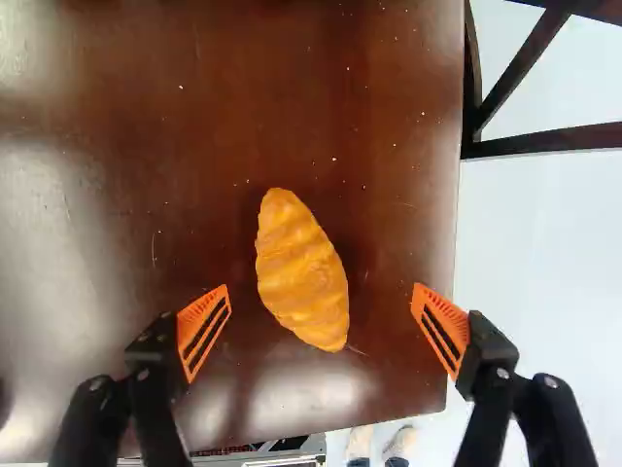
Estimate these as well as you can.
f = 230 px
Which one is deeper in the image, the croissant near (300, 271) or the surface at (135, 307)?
surface at (135, 307)
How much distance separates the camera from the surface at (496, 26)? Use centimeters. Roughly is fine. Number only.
76
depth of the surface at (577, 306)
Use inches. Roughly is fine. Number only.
45
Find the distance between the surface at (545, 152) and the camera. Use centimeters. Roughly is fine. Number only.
30
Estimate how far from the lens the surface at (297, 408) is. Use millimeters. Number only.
237
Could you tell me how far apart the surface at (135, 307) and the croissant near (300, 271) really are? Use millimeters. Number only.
153
